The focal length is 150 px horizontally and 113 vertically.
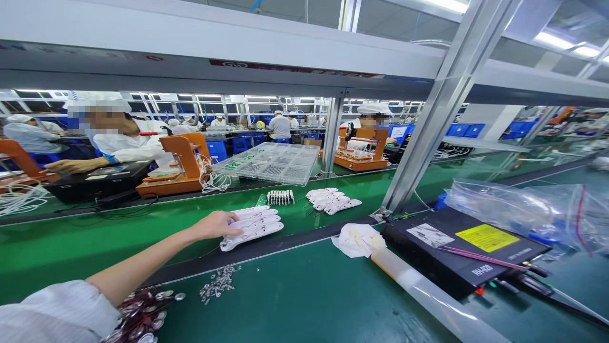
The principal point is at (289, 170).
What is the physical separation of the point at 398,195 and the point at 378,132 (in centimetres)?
52.1

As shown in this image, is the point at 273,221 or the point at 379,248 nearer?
the point at 379,248

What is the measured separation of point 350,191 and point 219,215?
35.73 inches

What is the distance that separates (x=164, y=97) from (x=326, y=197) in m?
3.92

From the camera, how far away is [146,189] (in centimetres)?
53.6

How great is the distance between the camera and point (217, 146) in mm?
2836

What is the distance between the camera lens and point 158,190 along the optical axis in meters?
0.54

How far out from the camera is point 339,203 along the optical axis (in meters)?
0.49

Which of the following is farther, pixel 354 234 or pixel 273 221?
pixel 273 221

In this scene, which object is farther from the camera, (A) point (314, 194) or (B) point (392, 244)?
(A) point (314, 194)

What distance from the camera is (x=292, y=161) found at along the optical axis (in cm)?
68.3

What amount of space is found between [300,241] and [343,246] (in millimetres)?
97

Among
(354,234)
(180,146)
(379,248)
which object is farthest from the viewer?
(180,146)

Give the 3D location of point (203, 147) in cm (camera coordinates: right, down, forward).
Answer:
(-49.9, -17.5, 85.7)

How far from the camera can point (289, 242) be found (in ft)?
1.14

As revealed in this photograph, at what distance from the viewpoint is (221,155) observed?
9.016 feet

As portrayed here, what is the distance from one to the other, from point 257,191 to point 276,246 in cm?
46.9

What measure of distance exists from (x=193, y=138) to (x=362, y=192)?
1.15 metres

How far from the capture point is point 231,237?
331 mm

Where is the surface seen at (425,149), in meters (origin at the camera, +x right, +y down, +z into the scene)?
(0.286, -0.056, 0.309)

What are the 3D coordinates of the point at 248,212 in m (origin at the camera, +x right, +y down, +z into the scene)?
(-0.118, 0.167, 0.431)

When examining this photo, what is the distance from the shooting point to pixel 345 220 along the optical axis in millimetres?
432

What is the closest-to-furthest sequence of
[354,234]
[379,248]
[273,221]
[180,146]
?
[379,248], [354,234], [273,221], [180,146]
